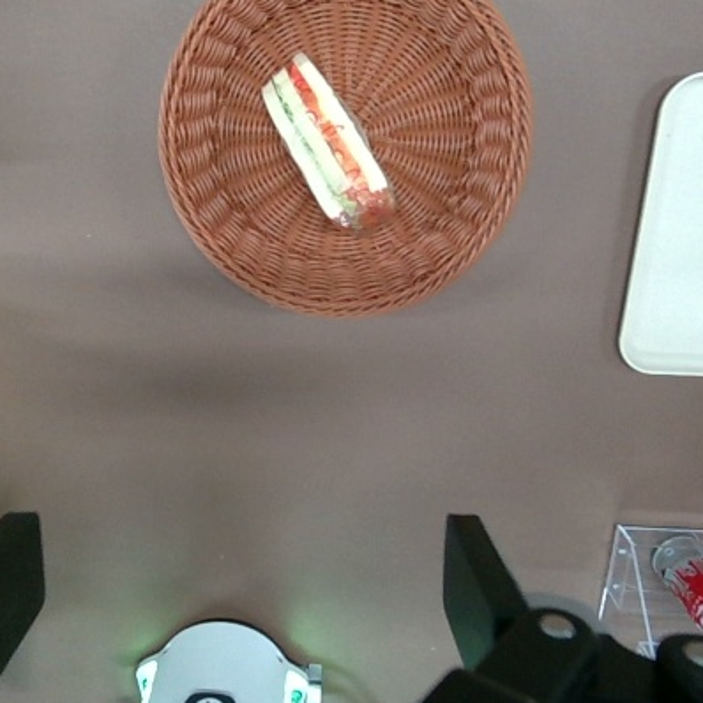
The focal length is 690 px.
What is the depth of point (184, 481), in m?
0.69
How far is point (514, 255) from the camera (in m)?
0.61
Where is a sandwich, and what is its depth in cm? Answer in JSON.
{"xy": [327, 140], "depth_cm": 49.7}
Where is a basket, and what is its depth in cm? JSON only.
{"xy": [454, 41], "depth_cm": 54.5}
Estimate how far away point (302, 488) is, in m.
0.69
